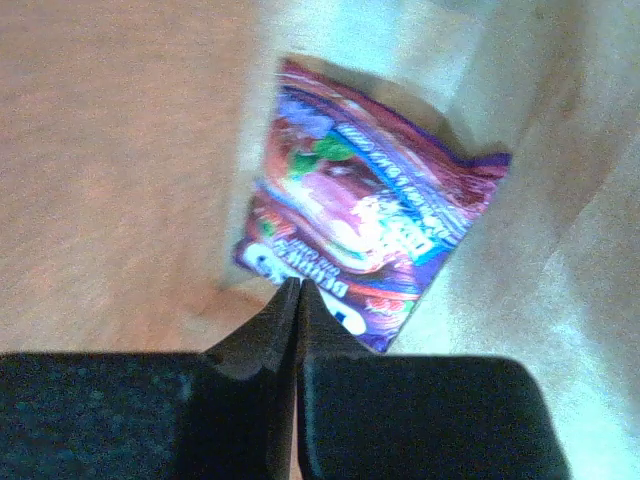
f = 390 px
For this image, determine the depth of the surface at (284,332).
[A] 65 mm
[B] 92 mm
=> B
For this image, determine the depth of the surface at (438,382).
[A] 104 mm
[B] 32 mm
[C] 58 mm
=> B
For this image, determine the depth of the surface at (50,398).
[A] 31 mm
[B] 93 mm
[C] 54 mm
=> A
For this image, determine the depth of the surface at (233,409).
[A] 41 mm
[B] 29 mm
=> A
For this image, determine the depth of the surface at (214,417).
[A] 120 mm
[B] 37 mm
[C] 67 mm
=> B
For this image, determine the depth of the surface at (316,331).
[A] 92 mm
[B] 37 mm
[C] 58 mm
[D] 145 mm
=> A
